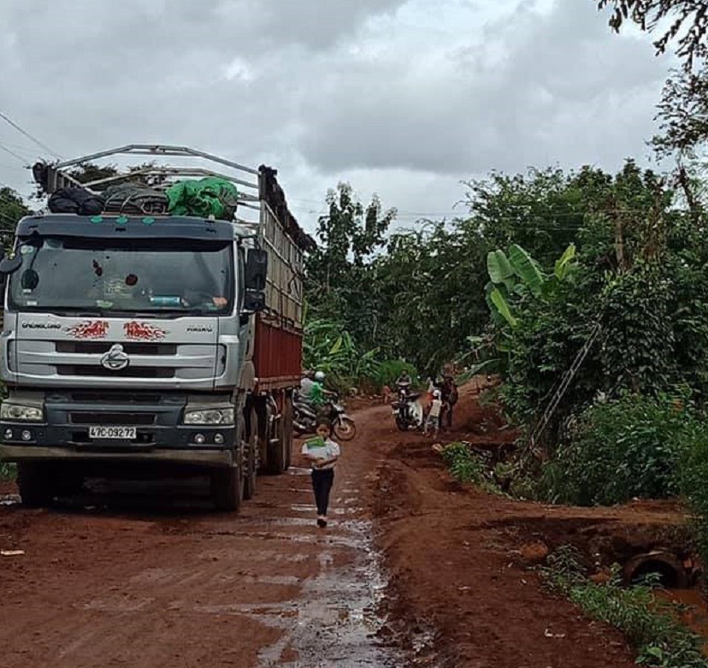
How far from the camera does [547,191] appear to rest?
3500 cm

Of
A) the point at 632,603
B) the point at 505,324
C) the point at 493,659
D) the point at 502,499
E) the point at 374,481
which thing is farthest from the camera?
the point at 505,324

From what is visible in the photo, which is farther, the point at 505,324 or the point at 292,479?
the point at 505,324

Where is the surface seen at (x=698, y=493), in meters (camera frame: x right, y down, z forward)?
(2.63, 1.22, 9.14)

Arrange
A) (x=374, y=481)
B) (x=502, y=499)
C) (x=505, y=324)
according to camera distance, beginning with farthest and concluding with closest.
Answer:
(x=505, y=324) > (x=374, y=481) > (x=502, y=499)

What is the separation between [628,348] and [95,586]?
40.6 feet

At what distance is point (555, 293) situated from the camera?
21.9 metres

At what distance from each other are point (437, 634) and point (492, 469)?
15878 mm

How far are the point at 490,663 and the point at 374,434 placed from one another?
2350 centimetres

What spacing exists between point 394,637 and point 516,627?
75 cm

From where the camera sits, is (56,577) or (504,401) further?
(504,401)

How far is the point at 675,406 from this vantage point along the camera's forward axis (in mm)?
16463

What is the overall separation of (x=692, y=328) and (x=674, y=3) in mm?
13817

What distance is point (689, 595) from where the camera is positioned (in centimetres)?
1078

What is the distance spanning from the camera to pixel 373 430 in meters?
31.2

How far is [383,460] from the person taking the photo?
76.3 ft

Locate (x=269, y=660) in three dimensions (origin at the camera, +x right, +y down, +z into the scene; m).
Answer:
(-0.46, 1.79, 6.56)

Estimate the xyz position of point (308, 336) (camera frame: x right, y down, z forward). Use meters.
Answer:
(-1.55, 0.09, 40.47)

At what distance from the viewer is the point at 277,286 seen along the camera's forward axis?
54.8 feet

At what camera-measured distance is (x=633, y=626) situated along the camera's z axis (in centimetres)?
736

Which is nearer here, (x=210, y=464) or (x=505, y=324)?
(x=210, y=464)

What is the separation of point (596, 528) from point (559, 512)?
1.21 meters

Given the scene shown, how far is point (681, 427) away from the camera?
1457 cm
